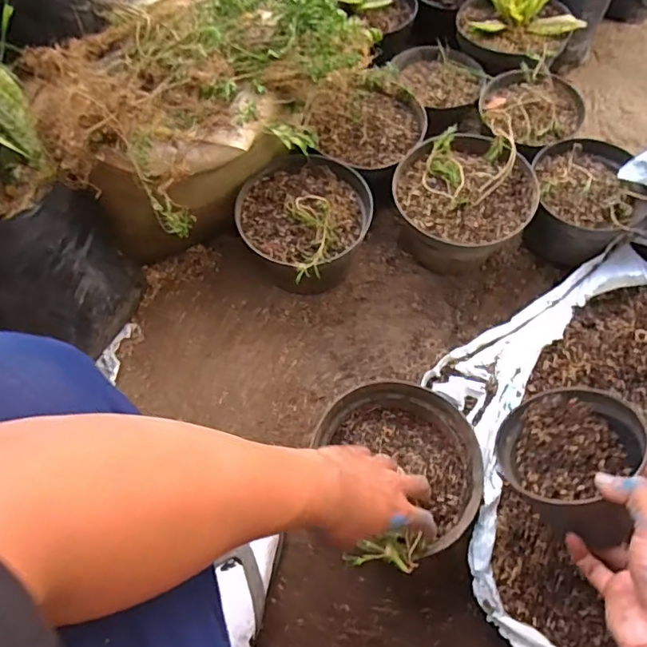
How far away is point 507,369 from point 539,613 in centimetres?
25.7

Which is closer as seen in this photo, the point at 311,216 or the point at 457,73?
the point at 311,216

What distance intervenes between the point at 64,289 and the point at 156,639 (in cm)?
46.7

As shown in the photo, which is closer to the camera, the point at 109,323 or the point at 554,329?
the point at 554,329

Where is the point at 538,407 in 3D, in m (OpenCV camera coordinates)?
(0.202, 0.079, 0.507)

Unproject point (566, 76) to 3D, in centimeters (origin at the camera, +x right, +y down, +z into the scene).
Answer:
(42.5, -43.1, 94.4)

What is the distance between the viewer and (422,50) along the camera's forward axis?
0.85 meters

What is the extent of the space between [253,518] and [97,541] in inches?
4.34

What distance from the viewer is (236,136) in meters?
0.63

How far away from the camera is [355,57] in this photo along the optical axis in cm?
65.0

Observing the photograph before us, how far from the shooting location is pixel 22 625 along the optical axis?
176 millimetres

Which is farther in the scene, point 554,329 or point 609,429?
point 554,329

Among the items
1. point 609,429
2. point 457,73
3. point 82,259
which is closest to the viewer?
point 609,429

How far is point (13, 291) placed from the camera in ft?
2.04

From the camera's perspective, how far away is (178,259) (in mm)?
813

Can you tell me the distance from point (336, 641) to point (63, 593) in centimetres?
47.2

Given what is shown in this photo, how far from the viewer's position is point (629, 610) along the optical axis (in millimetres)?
373

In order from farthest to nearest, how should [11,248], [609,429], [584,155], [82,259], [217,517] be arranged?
[584,155] > [82,259] > [11,248] > [609,429] > [217,517]

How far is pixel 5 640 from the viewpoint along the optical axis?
16.9 centimetres

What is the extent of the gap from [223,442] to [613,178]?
66.2 centimetres

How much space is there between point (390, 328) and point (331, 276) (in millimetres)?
114

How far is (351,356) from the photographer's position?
0.73 m

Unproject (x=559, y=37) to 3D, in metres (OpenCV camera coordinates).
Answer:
(0.358, -0.433, 0.821)
